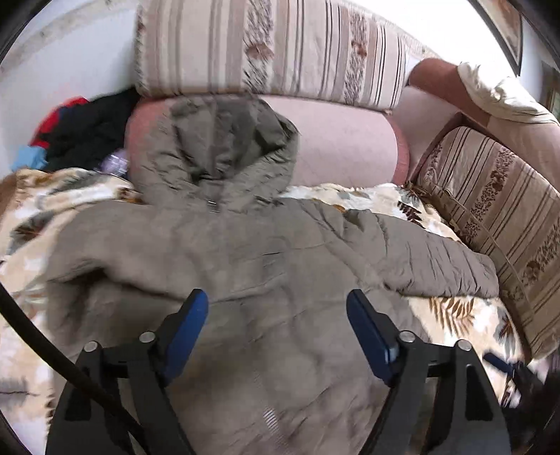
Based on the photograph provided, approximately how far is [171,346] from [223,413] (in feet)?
0.53

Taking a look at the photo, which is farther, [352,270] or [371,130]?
[371,130]

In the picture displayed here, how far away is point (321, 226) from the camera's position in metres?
0.34

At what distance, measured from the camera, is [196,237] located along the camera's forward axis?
0.30 m

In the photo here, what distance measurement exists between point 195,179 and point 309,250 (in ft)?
0.75

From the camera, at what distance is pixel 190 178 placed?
13.54 inches

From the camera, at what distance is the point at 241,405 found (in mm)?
160

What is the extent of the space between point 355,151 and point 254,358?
516 mm

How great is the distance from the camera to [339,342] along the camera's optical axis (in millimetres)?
220

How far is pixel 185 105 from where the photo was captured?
0.32 m

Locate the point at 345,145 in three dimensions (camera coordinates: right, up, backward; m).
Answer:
(0.165, 0.209, -0.509)

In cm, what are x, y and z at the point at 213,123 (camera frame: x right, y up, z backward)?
(-11.6, 18.3, -34.0)

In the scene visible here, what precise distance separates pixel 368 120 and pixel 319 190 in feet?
0.90

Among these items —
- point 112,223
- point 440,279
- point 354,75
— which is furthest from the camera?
point 354,75

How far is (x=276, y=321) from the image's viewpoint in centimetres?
23.0

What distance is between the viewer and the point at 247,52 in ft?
1.18

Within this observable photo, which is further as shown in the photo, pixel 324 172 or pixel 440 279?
pixel 324 172

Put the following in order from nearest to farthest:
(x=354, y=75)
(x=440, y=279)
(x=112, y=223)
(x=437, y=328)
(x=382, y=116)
(x=112, y=223) → (x=437, y=328) → (x=440, y=279) → (x=354, y=75) → (x=382, y=116)

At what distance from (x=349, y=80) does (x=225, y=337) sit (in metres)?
0.63

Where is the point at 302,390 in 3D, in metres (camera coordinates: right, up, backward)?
(0.024, -0.169, -0.180)

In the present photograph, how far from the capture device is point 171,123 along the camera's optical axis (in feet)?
1.03

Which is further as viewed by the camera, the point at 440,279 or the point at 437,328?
the point at 440,279

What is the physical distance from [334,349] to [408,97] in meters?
0.93
